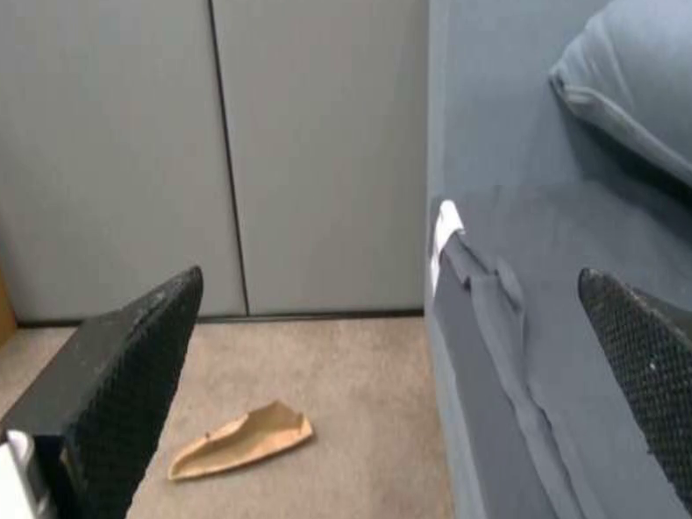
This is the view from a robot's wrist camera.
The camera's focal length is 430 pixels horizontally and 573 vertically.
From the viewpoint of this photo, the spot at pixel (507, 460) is 10.6in away.
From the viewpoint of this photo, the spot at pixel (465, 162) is 25.4in away.
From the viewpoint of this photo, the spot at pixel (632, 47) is 17.6in away.
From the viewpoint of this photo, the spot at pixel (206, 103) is 33.3in away.
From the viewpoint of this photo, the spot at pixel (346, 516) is 23.6in away.
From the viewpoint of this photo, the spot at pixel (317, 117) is 33.1in away.
